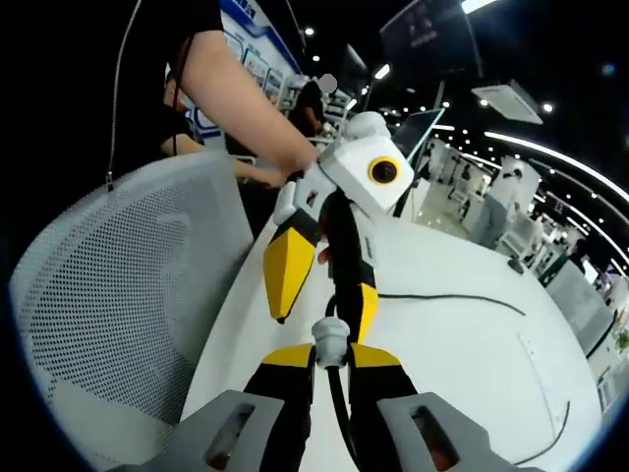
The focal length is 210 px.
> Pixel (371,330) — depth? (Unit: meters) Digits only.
0.251
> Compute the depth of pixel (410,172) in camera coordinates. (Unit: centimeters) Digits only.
17.1
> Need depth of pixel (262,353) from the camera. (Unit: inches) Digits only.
7.5
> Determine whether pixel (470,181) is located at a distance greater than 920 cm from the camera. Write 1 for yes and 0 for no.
0
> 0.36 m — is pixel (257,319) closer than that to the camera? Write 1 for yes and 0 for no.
1
